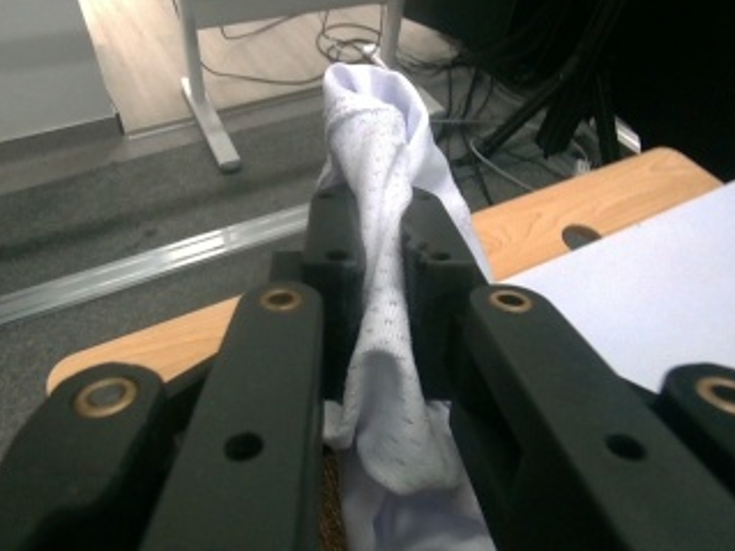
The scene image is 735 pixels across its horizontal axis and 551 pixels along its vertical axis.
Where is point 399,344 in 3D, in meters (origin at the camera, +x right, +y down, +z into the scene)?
(0.005, 0.012, 0.087)

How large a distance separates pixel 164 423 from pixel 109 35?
2.355 m

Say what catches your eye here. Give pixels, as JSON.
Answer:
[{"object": "white cloth", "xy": [376, 125]}]

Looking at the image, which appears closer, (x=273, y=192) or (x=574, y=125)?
(x=273, y=192)

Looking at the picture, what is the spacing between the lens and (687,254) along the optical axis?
54.9cm

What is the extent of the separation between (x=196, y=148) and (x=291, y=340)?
1645 millimetres

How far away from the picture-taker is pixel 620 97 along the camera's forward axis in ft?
4.999

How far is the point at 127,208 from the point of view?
1365mm

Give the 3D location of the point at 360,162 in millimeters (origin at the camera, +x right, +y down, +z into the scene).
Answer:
(-2, -24, 107)

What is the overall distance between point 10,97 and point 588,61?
1616 millimetres

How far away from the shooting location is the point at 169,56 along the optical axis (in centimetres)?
190.1

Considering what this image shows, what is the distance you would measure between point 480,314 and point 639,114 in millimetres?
1687

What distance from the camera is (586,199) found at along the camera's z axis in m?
0.627

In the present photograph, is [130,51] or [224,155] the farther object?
[130,51]

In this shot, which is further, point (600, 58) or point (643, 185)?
point (600, 58)

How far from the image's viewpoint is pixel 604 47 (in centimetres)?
142.0

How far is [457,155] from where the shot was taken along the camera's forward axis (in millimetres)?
1681

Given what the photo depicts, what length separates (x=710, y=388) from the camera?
0.222 ft
